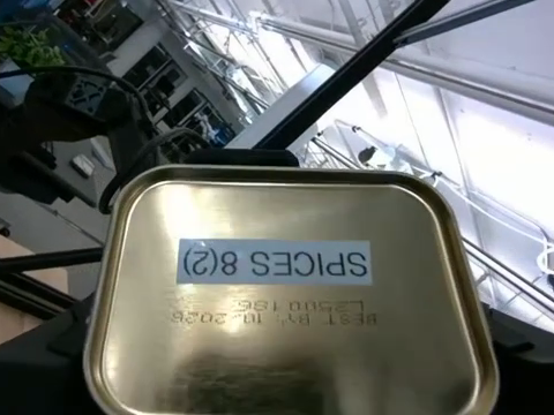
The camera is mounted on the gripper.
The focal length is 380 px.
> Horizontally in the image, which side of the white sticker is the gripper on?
Right
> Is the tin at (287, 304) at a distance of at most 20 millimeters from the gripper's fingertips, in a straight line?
No
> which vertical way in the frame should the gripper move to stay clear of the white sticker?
Down
